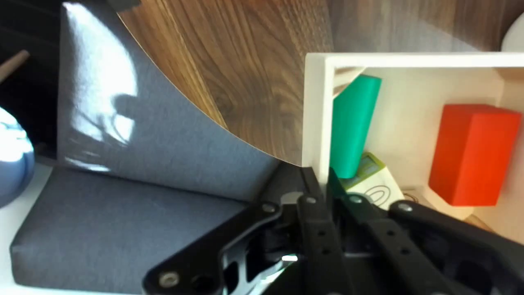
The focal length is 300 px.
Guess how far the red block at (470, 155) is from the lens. roughly 19.0 centimeters
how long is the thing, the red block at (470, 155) roughly 6.9 centimeters
